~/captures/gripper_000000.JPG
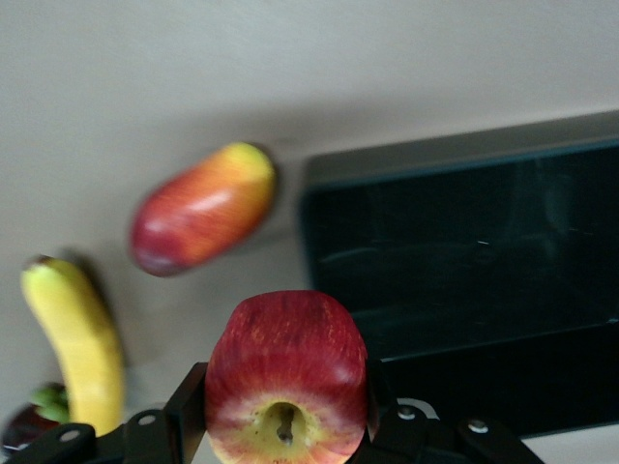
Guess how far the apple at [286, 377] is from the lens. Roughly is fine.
5 inches

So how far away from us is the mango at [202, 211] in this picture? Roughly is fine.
10 inches

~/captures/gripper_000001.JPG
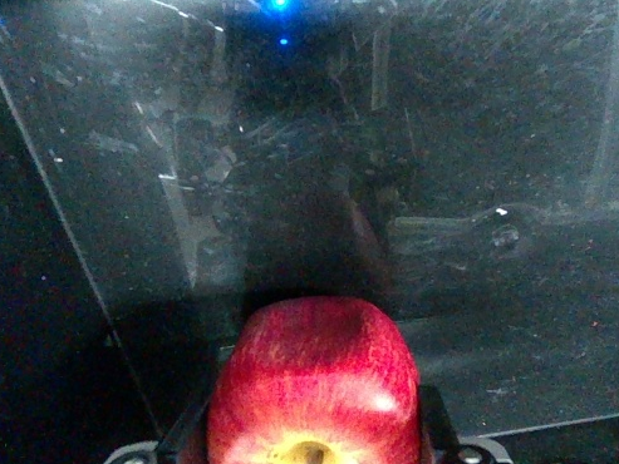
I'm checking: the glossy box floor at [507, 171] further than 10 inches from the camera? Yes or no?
no

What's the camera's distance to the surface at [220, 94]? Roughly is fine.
6 inches

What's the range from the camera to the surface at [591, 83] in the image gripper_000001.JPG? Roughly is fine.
6 inches

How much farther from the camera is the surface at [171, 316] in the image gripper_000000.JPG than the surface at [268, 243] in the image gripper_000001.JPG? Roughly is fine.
7 inches

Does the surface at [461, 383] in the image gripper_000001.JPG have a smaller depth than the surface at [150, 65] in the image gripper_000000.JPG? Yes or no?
yes

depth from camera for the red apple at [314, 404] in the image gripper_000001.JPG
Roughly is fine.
5 inches

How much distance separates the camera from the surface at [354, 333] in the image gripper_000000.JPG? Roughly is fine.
6 inches

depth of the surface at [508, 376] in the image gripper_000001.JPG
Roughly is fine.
8 inches

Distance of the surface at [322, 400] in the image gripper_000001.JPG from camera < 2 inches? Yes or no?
no

